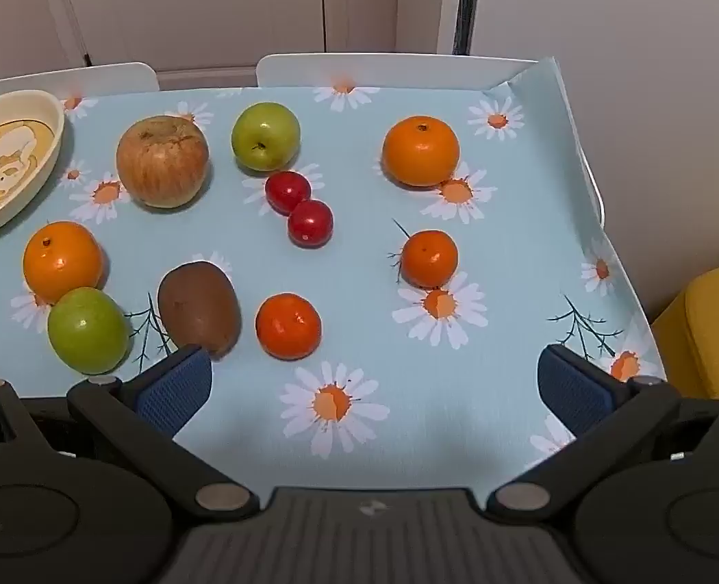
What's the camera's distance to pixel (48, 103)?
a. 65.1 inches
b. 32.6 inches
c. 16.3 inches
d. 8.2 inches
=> c
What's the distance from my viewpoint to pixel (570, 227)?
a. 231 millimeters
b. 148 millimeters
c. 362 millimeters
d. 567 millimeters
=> c
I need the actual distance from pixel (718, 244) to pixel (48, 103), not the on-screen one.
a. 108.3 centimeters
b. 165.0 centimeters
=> a
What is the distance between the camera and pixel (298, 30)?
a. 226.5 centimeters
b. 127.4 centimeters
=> b
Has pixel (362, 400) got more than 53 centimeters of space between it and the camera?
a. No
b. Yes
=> a
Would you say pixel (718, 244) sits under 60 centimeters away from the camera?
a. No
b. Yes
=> a
